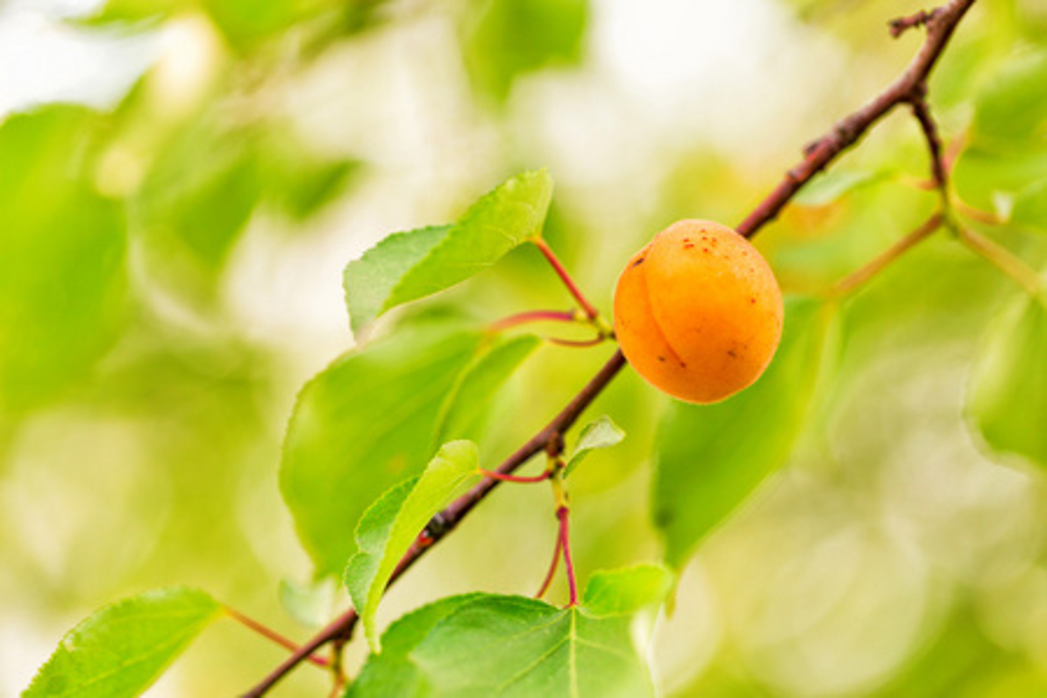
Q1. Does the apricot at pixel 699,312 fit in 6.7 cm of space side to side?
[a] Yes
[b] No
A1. a

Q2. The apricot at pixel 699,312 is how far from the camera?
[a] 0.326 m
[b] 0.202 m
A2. a

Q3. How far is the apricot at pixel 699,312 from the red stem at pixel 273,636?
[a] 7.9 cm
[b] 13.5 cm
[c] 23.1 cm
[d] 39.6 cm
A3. b

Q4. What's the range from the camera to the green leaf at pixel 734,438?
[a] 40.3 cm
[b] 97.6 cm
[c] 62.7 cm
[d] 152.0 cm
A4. a

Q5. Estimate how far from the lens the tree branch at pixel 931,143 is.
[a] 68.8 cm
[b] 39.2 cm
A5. b

